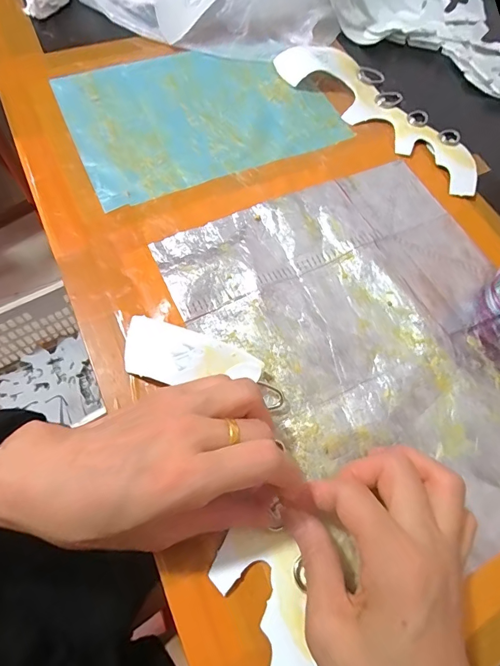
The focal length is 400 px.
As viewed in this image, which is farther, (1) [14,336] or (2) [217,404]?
(1) [14,336]

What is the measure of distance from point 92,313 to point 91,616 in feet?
0.84

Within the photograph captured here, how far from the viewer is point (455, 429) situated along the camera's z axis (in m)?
0.26

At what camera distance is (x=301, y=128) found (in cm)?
36.9

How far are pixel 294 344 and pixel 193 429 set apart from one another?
0.11 meters

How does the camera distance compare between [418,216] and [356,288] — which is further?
[418,216]

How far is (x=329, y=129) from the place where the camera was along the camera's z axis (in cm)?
37.4

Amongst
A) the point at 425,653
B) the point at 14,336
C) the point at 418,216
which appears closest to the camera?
the point at 425,653

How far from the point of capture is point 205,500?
0.18 m

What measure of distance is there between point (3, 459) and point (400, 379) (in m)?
0.24

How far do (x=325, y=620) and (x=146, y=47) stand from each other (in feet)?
1.62

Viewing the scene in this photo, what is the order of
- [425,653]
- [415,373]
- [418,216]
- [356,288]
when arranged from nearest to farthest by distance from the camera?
[425,653] → [415,373] → [356,288] → [418,216]

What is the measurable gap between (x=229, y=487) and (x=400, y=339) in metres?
0.17

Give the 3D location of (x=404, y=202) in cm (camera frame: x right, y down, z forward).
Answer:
(13.1, -11.1, 33.9)

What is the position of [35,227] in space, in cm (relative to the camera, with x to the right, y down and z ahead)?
(-61.0, -29.9, 113.3)

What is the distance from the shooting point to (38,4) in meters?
0.41

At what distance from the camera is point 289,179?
13.39 inches

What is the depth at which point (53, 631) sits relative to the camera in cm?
31.4

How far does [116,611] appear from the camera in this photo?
0.34m

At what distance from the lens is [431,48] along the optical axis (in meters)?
0.43

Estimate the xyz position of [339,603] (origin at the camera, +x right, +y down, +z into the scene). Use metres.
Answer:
(0.041, 0.125, 0.184)

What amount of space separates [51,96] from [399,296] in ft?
1.17

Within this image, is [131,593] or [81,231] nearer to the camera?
[81,231]
